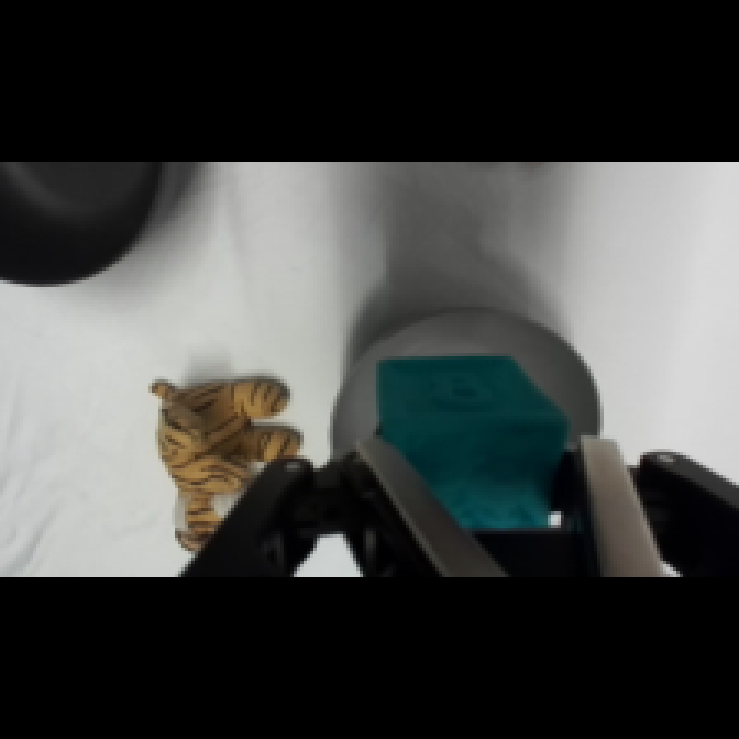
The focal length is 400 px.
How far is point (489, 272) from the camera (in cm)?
28.0
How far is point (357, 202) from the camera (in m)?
0.266
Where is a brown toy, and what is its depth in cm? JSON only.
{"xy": [212, 463], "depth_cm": 27.7}
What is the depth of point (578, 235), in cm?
27.0
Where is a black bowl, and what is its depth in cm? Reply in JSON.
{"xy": [61, 222], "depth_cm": 27.0}
